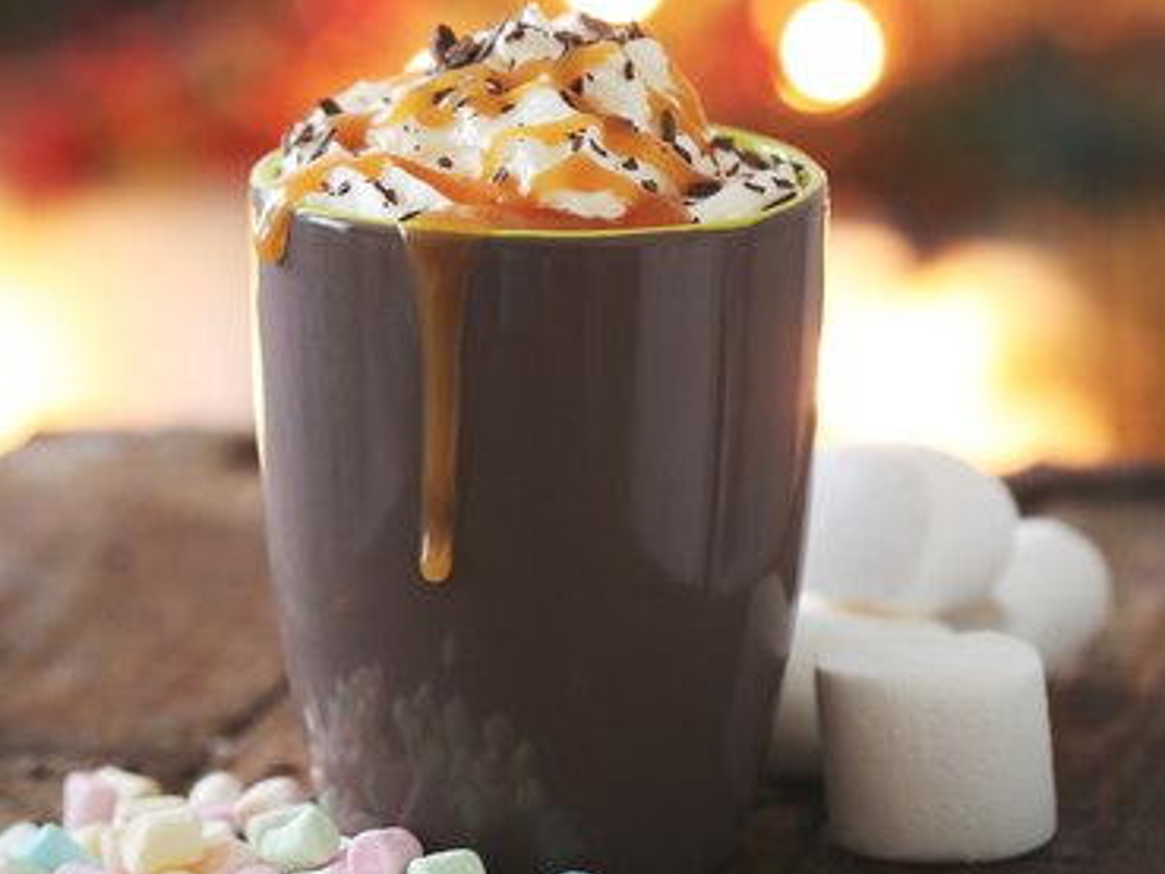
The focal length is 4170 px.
Say the depth of the large white marshmallow at (939, 749). Answer: Roughly 0.629m
how far the spot at pixel (831, 490) from the hot chocolate drink at (538, 446) Answer: Roughly 0.099m
Which object lies further away from the lens, the spot at pixel (323, 235) or the spot at pixel (1128, 509)? Answer: The spot at pixel (1128, 509)
From where this photo was taken, how far away is the whipped cream? Answer: Roughly 0.601m
depth of the hot chocolate drink Answer: Roughly 0.597m
Can you tell how far the spot at pixel (831, 490) is from the camera? Answer: Roughly 0.683m
How far does the spot at pixel (459, 749) lie from the point of view of this shot? Answer: Roughly 0.619m
